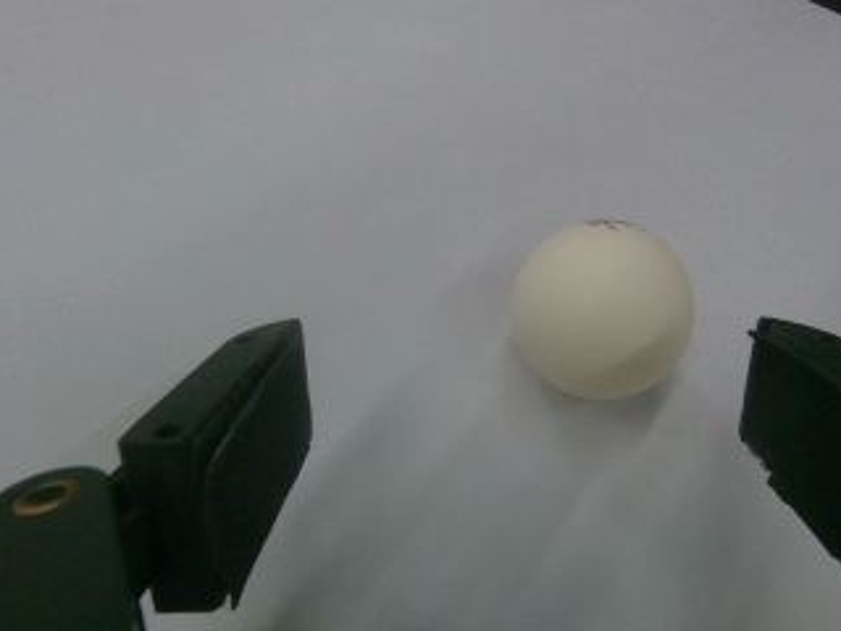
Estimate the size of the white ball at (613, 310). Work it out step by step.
True size ~ 3.7 cm
Endpoints: (513, 310), (692, 310)
Size in pixels = 692 - 513 = 179 px
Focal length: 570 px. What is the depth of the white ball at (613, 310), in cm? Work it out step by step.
Distance = focal length * true size / size in pixels = 570 * 3.7 / 179 = 11.8 cm
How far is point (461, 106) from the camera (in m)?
0.200
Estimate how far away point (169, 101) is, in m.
0.182
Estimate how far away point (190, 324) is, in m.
0.137
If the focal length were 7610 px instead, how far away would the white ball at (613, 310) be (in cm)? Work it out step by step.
Distance = focal length * true size / size in pixels = 7610 * 3.7 / 179 = 157.3 cm
